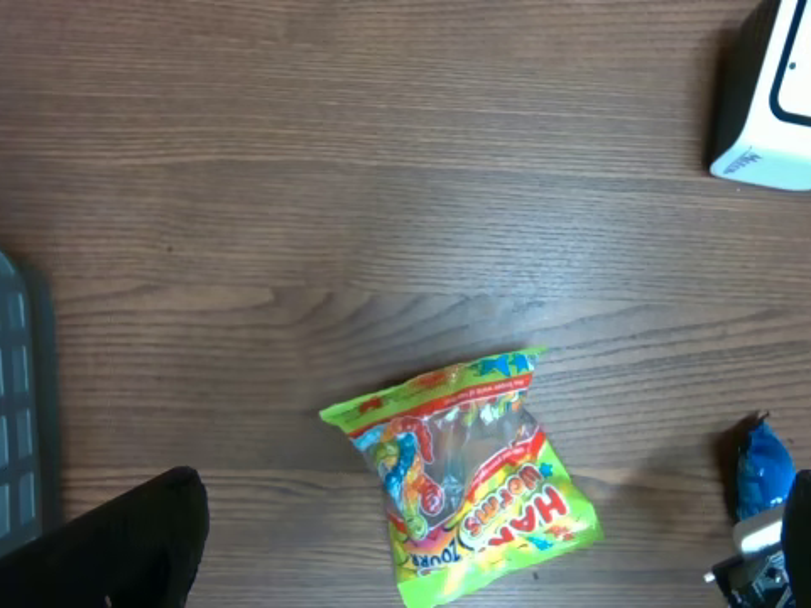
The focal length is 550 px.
Q1. How far is the fingertip position from the gummy bag located at 490,514? Measure in inches.
A1. ~11.0 in

